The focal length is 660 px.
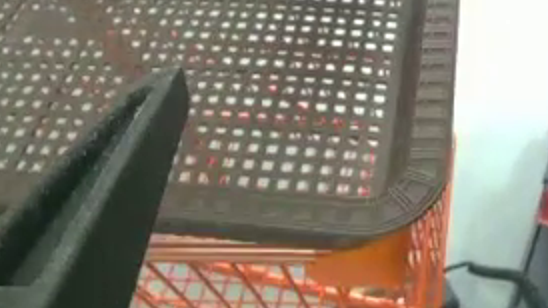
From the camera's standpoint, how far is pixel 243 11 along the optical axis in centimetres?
44.9

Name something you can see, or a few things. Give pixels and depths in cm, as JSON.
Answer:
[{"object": "brown cart basket", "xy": [51, 3], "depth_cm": 48.4}]

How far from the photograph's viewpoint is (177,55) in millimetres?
431

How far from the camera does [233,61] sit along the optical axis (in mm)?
419

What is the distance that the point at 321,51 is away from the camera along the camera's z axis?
41.1 centimetres

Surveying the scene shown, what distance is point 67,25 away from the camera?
0.47m

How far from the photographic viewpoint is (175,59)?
43.0 cm

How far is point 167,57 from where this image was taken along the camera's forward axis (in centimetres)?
43.2
